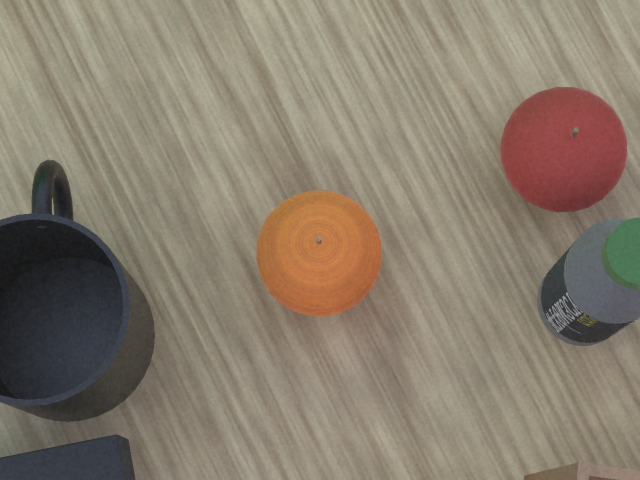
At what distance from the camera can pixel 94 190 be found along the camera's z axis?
0.813 meters

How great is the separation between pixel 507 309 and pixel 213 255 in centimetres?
16.2

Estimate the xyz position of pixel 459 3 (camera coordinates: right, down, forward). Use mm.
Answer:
(78, -133, 833)

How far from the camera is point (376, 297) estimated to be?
80.1 cm

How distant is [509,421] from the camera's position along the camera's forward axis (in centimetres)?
78.9

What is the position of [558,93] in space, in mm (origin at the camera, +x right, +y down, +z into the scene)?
(124, -76, 769)

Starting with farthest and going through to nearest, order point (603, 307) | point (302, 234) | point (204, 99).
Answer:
point (204, 99) > point (302, 234) > point (603, 307)

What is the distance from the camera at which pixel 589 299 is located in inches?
27.13

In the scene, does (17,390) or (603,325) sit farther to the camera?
(17,390)

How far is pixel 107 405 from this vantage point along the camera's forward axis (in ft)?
2.524

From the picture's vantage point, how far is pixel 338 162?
32.11 inches

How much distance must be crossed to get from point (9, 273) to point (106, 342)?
6.3 centimetres

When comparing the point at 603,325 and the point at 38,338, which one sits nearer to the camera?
the point at 603,325

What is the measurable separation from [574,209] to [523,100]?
0.079 meters

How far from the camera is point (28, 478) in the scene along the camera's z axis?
738 mm

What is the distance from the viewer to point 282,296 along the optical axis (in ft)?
2.490

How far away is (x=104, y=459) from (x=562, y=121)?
0.288 m

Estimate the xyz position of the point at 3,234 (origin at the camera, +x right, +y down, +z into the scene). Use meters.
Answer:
(-0.153, -0.003, 0.716)

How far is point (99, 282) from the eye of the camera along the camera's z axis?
0.799 meters

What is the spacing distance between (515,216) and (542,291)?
50mm

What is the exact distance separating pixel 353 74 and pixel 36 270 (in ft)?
0.672

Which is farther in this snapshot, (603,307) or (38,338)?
(38,338)

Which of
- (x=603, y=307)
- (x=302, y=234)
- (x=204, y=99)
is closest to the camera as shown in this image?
(x=603, y=307)
